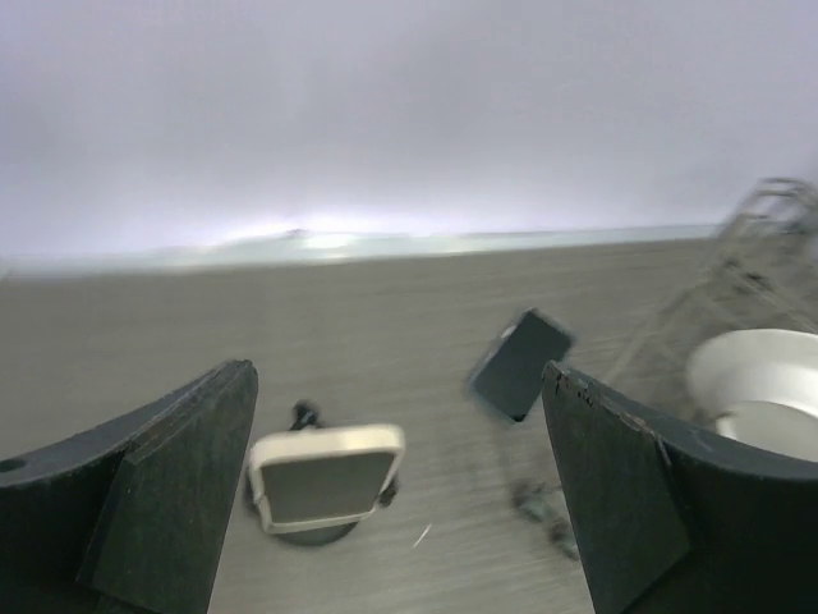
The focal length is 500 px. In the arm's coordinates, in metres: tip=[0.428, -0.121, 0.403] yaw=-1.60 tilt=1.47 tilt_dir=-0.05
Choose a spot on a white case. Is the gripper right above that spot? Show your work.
White case: at (326, 476)
Going straight down, the gripper lands at: (346, 556)
Error right in the image ≈ -0.020 m
Error up in the image ≈ 0.006 m
Image right, in the arm's axes = (cos(yaw), sin(yaw)) = (cos(-1.60), sin(-1.60)) = (-0.029, -1.000)
Image up, in the arm's axes = (-sin(yaw), cos(yaw)) = (1.000, -0.029)
Move = error right * image right + error up * image up = -0.020 * (-0.029, -1.000) + 0.006 * (1.000, -0.029) = (0.007, 0.020) m
New position = tip + move = (0.428, -0.121) + (0.007, 0.020) = (0.435, -0.101) m
Distance to move = sqrt(0.007^2 + 0.020^2) = 0.021 m
Lined up (within 0.02 m)? 0.021 >= 0.02, so no
